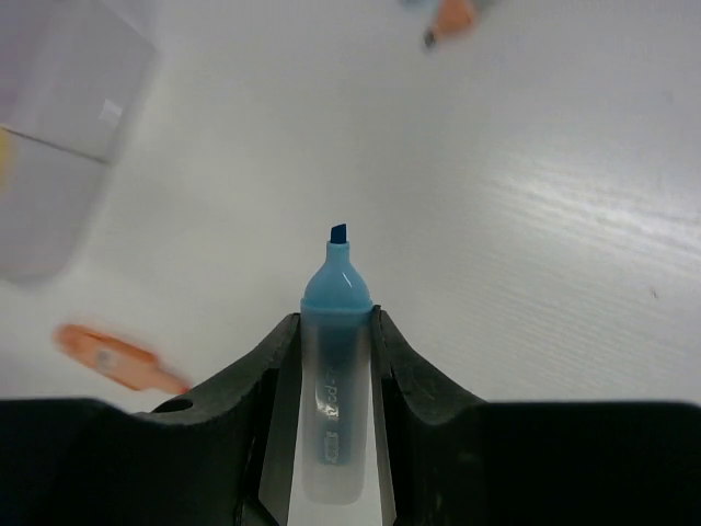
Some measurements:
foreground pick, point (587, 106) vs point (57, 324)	Point (587, 106).
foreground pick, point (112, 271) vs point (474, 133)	Point (474, 133).
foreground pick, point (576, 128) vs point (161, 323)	Point (576, 128).
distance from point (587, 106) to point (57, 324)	39 cm.
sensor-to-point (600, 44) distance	24 cm.
